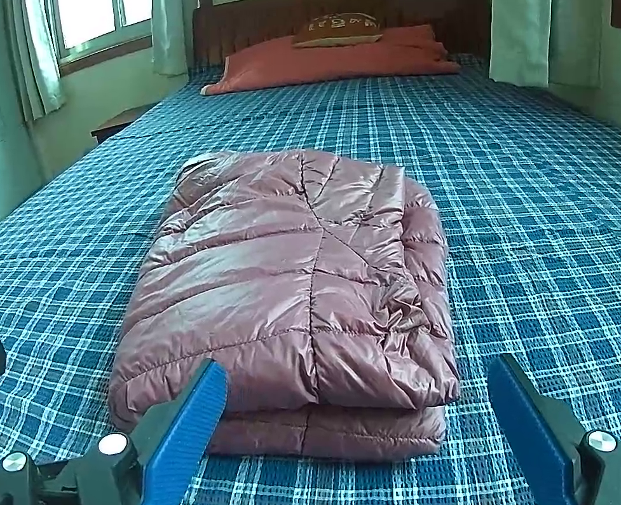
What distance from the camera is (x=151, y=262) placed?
31.7cm

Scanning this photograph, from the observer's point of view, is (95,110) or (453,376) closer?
(453,376)

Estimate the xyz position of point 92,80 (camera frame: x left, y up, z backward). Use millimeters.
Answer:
(1362, 1037, -1949)

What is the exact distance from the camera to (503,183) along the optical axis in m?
0.510

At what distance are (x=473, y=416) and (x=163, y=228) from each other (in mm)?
330

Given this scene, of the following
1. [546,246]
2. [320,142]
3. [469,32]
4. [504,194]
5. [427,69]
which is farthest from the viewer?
[469,32]

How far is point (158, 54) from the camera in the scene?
1.714m

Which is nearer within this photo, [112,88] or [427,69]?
[427,69]

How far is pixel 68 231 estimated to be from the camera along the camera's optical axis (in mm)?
537

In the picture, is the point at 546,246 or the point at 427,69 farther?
the point at 427,69

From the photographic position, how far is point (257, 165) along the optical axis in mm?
415

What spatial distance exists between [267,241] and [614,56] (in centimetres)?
101.7

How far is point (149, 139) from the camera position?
3.018 ft

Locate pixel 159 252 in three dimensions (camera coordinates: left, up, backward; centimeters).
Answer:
(13.5, 0.1, -32.8)

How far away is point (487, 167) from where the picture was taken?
560 mm

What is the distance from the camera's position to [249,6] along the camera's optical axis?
170.3 cm

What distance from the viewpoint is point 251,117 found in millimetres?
953

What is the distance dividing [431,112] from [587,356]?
74.6 cm

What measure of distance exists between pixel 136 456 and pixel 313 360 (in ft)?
0.470

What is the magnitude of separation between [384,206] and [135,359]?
242 mm

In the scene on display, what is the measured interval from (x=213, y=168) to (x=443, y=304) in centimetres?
31.1

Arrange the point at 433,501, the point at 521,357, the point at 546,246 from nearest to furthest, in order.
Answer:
the point at 433,501, the point at 521,357, the point at 546,246

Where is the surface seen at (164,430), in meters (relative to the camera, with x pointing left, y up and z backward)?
(0.036, -0.042, -0.082)
